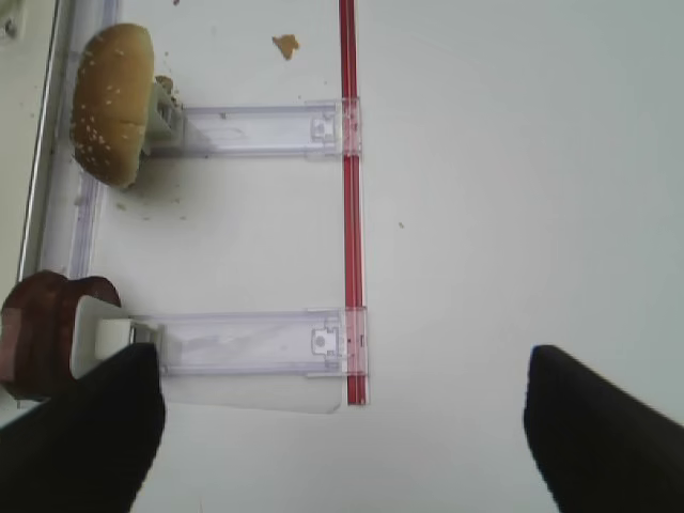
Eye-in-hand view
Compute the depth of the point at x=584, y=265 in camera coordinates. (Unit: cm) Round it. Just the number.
31

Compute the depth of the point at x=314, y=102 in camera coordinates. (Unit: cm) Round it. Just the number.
34

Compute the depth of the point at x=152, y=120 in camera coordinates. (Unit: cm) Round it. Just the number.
30

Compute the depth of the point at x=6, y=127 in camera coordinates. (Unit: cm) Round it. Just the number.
34

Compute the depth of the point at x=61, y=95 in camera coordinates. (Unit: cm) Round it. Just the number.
34

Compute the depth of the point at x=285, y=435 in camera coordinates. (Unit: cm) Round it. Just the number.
28

